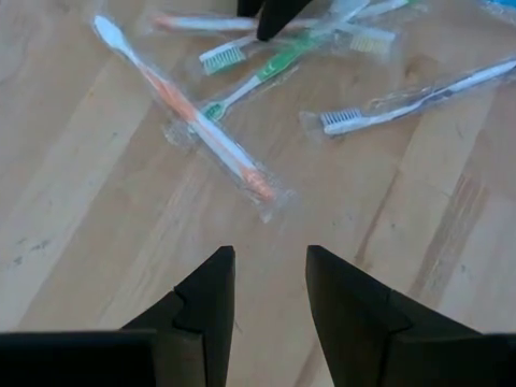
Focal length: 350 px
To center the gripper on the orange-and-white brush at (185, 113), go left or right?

left

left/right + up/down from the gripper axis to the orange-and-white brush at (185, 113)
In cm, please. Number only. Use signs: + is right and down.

(-4.9, -2.5)

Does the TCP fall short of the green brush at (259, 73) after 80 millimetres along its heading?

Yep.

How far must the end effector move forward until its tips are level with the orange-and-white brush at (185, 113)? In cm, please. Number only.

17.0

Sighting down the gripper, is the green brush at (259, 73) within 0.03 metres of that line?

Nope.

